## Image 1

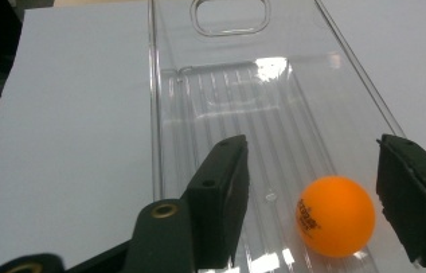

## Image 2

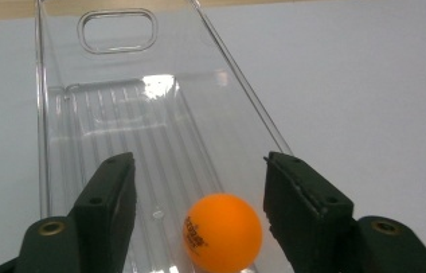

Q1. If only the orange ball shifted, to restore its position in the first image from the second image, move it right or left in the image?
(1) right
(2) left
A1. 1

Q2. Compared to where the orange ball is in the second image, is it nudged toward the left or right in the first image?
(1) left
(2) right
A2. 2

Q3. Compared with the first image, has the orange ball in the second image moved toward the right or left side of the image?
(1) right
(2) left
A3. 2

